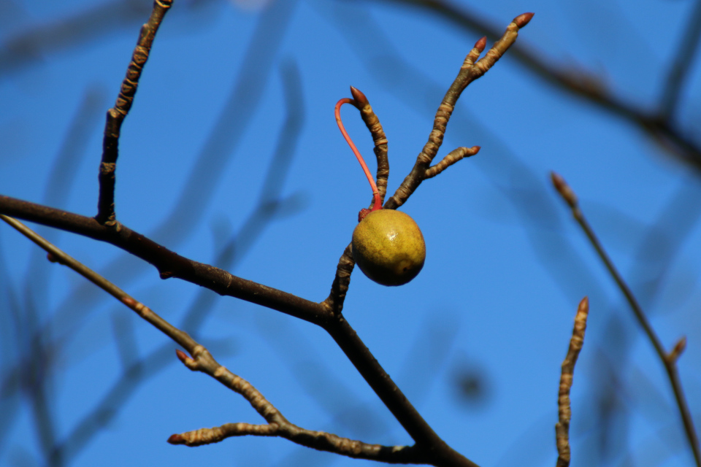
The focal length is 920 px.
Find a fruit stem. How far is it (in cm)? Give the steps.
Position in the image: (357, 152)
Edges: (338, 101), (379, 208)
Size in pixels = sqrt((379 - 338)^2 + (208 - 101)^2) = 115 px
Real size ≈ 4.6 cm
Distance = focal length * real size / size in pixels = 920 * 4.6 / 115 = 36.8 cm
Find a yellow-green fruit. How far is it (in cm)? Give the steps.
Position in the image: (388, 247)
Edges: (368, 214), (410, 280)
Size in pixels = sqrt((410 - 368)^2 + (280 - 214)^2) = 78 px
Real size ≈ 3.0 cm
Distance = focal length * real size / size in pixels = 920 * 3.0 / 78 = 35.4 cm
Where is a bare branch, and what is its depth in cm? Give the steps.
Position in the image: (450, 102)
Edges: (390, 207), (524, 13)
Size in pixels = sqrt((524 - 390)^2 + (207 - 13)^2) = 236 px
Real size ≈ 9.1 cm
Distance = focal length * real size / size in pixels = 920 * 9.1 / 236 = 35.5 cm
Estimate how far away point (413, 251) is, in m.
0.35
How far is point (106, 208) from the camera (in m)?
0.29
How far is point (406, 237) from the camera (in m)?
0.35
